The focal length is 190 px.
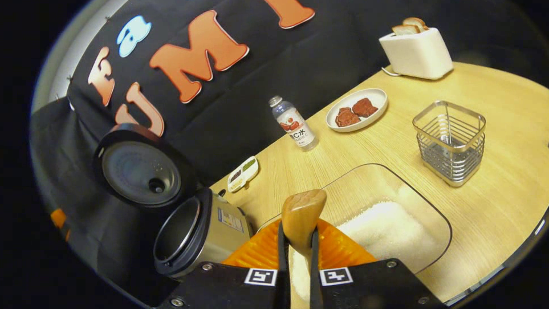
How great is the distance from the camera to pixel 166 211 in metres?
0.39

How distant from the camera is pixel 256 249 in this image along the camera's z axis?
0.10 m

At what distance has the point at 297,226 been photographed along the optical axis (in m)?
0.11

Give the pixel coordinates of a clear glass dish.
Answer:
[432,216]

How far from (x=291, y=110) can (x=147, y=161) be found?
15.55 inches

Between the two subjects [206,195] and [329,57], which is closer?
[206,195]

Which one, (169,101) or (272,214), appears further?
(169,101)

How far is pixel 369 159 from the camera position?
354 millimetres

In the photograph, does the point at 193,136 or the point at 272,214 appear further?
the point at 193,136

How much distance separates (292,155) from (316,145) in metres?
0.10

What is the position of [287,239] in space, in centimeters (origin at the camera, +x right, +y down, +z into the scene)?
(0.7, 6.7, 11.5)

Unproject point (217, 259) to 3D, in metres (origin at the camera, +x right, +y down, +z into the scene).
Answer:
(-0.093, 0.184, 0.230)

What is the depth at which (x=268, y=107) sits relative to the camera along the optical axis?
0.74 metres

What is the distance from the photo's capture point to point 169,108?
2.316 feet

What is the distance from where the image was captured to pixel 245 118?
75.6cm

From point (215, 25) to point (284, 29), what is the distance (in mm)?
281

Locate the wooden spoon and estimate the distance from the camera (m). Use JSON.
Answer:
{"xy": [301, 222], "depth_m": 0.109}

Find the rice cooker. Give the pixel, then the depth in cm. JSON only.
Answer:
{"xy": [198, 232], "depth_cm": 24.0}

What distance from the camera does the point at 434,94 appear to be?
1.024 feet

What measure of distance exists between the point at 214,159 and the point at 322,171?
59.7 cm
